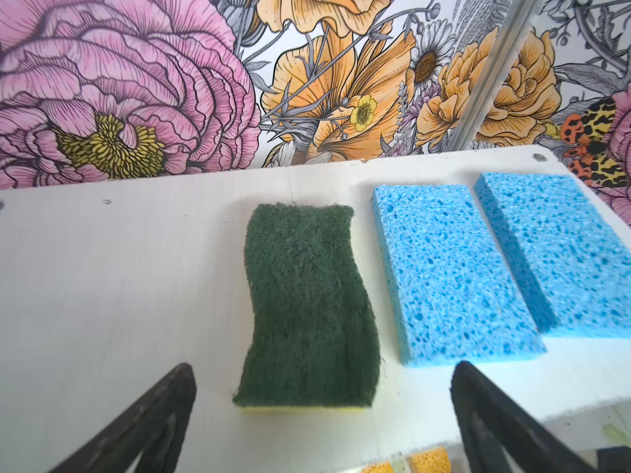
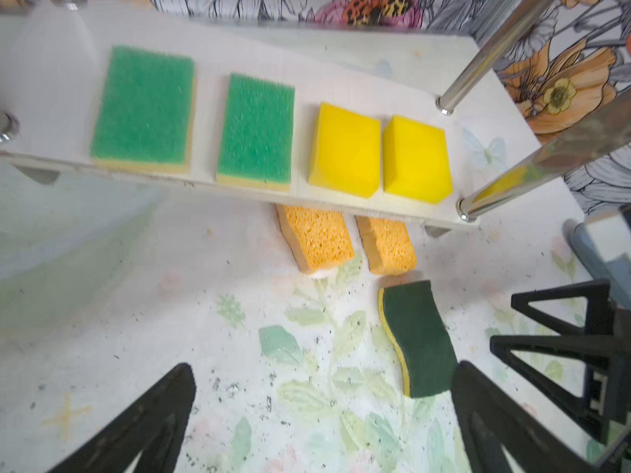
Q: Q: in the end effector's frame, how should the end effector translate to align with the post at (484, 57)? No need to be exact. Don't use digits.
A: Right by twenty centimetres, up by twelve centimetres
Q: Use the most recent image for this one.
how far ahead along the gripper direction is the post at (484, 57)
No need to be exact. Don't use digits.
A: Thirty-one centimetres
